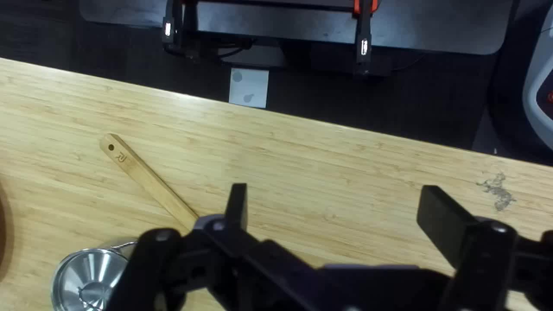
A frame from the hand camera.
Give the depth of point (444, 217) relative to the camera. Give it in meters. About 0.137 meters
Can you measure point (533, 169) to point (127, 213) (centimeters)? About 45.9 centimeters
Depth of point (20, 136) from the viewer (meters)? About 0.406 meters
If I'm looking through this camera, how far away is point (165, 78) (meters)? About 1.311 meters
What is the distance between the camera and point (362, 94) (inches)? About 46.7 inches
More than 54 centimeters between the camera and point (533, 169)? Nope
